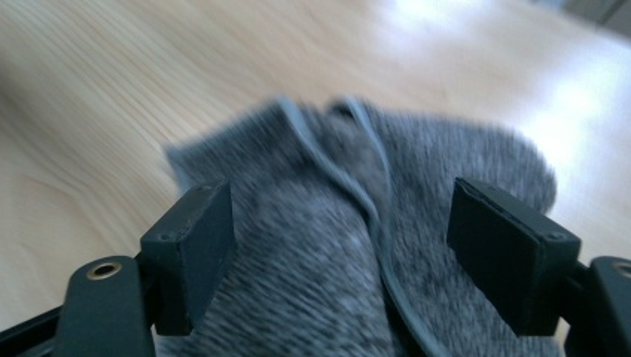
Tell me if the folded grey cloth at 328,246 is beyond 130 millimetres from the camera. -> No
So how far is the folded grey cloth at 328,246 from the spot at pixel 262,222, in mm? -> It's about 27 millimetres.
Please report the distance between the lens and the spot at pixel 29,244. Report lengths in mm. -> Its depth is about 123 millimetres.
